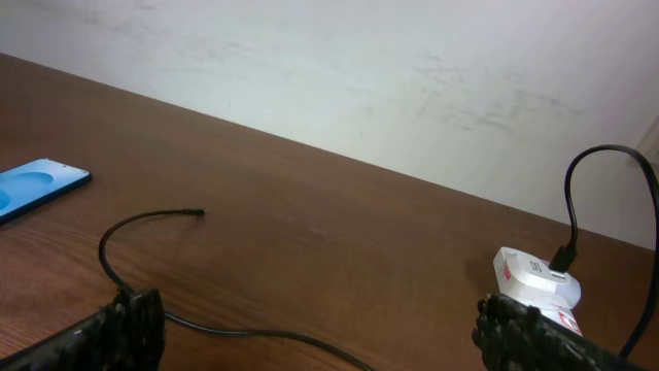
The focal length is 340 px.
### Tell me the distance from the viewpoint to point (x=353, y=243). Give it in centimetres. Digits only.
41.3

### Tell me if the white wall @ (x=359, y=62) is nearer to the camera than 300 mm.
No.

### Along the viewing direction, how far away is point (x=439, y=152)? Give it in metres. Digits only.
0.598

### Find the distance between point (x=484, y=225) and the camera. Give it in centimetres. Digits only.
52.4

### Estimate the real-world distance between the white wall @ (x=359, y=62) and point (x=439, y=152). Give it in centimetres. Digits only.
21.0

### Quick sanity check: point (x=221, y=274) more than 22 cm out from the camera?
Yes.

